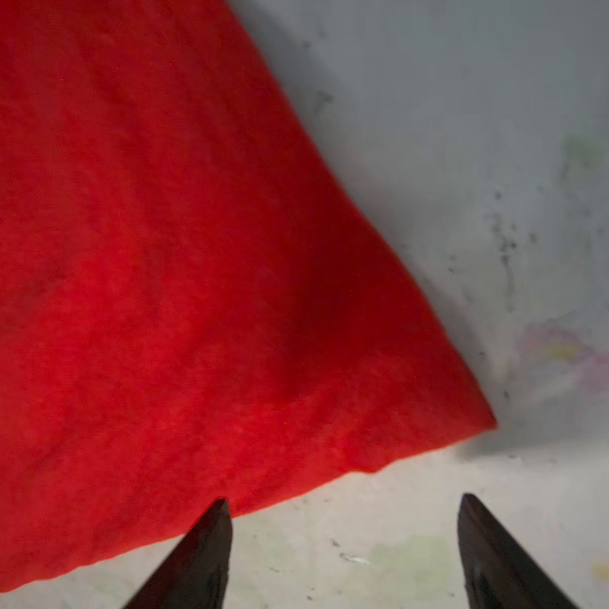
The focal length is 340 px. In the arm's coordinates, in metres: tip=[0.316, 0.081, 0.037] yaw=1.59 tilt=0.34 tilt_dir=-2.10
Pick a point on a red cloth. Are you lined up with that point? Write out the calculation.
Red cloth: pixel (140, 328)
Where the gripper would land: (356, 455)
Offset right in the image ≈ -0.082 m
Offset up in the image ≈ 0.034 m
Image right, in the arm's axes = (cos(yaw), sin(yaw)) = (cos(1.59), sin(1.59)) = (-0.019, 1.000)
Image up, in the arm's axes = (-sin(yaw), cos(yaw)) = (-1.000, -0.019)
Move = offset right × image right + offset up × image up = -0.082 × (-0.019, 1.000) + 0.034 × (-1.000, -0.019) = (-0.032, -0.083) m
New position = tip + move = (0.316, 0.081) + (-0.032, -0.083) = (0.284, -0.002) m
Distance to move = √((-0.032)² + (-0.083)²) = 0.089 m
Lined up (within 0.02 m)? 0.089 ≥ 0.02, so no
